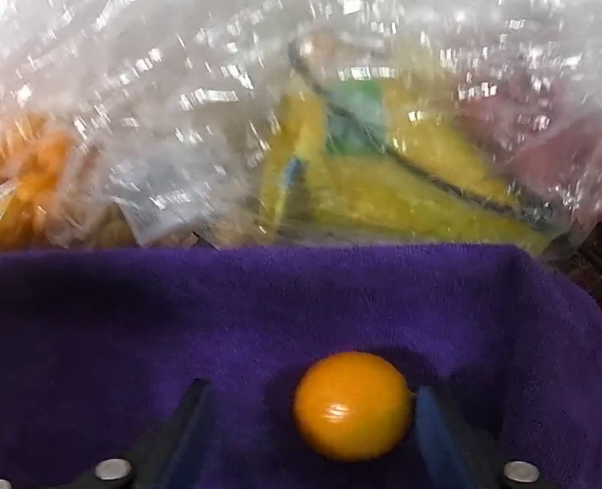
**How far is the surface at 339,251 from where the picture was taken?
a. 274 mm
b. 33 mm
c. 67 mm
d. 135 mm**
d.

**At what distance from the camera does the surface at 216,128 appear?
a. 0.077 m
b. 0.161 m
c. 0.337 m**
b.

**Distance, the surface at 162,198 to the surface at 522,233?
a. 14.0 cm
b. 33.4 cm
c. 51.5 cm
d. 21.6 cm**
a.

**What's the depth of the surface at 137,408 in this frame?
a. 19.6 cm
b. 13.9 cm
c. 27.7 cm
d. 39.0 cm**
b.

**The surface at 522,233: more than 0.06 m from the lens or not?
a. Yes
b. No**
a.

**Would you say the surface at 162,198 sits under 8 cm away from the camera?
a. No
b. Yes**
a.

